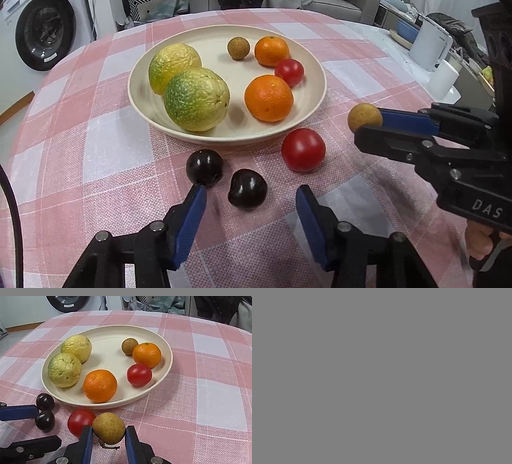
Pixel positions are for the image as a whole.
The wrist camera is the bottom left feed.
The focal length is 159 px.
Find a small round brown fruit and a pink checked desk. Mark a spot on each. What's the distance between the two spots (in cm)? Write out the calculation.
Small round brown fruit: at (108, 427), depth ≈ 11.3 cm
Pink checked desk: at (230, 394), depth ≈ 16.9 cm
Offset in the image plane ≈ 16.8 cm
Depth offset = 16.9 − 11.3 = 5.6 cm
Total distance = √(offset in the image plane² + depth offset²) = √(16.8² + 5.6²) = 17.7 cm
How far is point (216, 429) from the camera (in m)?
0.14
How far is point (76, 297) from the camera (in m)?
1.16
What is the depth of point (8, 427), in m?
0.19
